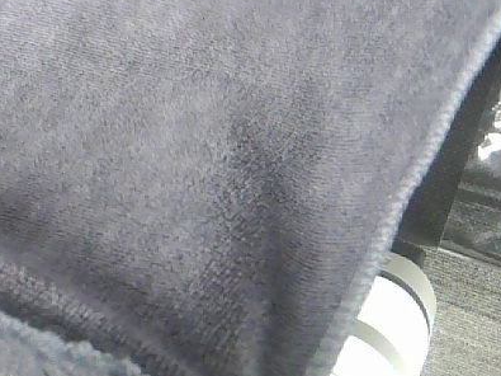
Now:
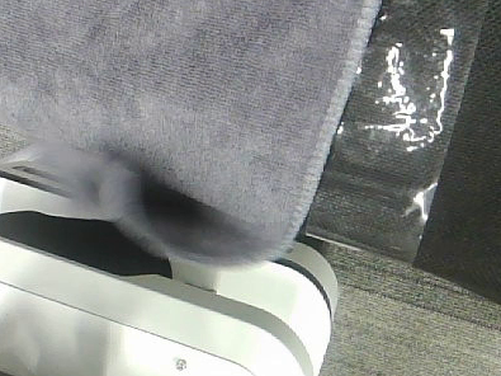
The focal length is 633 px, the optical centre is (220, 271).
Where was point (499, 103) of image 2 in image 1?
out of view
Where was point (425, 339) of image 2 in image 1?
out of view
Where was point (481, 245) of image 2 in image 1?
out of view
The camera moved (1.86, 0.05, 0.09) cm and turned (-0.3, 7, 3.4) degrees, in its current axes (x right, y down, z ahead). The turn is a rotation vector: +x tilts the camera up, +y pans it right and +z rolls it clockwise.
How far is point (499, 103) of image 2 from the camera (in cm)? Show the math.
In image 1: out of view, so can't triangulate
Estimated depth ≈ 22.3 cm
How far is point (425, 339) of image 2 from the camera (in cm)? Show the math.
In image 1: out of view, so can't triangulate
Estimated depth ≈ 100.5 cm
